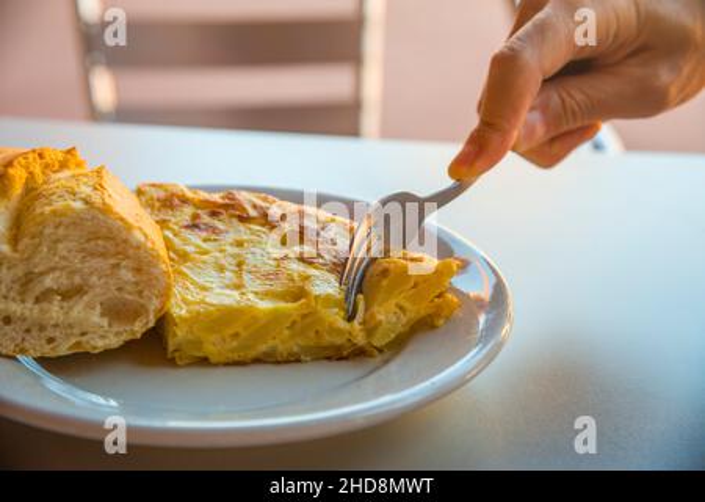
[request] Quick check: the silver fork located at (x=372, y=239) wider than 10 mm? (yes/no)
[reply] Yes.
